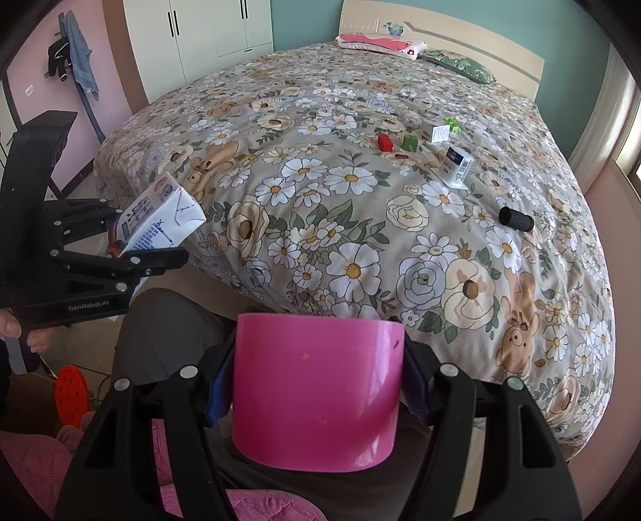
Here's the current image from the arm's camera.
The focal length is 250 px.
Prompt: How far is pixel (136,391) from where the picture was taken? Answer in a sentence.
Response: Pixel (136,391) sits about 6.1 cm away.

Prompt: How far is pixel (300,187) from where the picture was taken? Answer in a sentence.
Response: Pixel (300,187) sits about 36.7 cm away.

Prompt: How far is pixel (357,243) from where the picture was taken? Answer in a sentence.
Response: Pixel (357,243) sits about 31.7 cm away.

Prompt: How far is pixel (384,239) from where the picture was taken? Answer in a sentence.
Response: Pixel (384,239) sits about 31.1 cm away.

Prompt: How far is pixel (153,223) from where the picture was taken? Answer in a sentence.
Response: Pixel (153,223) sits about 13.8 cm away.

